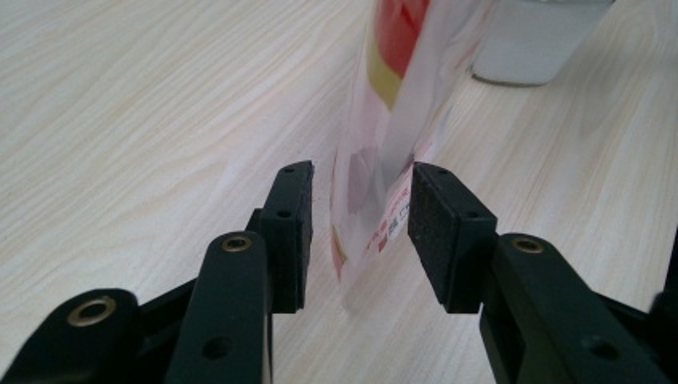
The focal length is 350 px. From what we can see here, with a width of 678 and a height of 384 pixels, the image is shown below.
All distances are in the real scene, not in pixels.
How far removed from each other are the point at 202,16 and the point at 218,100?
0.306 feet

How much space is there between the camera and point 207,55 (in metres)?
0.254

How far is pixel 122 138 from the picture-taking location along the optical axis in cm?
21.3

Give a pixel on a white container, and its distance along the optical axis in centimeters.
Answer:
[531, 40], 21.7 centimeters

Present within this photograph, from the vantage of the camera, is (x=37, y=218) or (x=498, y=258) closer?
(x=498, y=258)

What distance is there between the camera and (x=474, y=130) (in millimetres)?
230

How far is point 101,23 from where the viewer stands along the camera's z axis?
0.266 m

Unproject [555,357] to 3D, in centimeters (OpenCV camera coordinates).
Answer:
(3.1, 2.3, 4.9)

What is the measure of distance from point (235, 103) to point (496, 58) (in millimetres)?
178

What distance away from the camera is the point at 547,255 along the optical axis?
0.070 m

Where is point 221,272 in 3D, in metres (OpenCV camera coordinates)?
(-0.022, 0.015, 0.065)

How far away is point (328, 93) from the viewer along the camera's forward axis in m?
0.240

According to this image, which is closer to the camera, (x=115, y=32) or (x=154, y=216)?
(x=154, y=216)

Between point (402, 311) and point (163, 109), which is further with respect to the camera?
point (163, 109)

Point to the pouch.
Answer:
(384, 160)

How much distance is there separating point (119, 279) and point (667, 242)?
29.9 cm

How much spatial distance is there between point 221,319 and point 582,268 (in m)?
0.202

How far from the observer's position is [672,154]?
22.9 centimetres

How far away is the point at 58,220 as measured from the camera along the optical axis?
186 mm
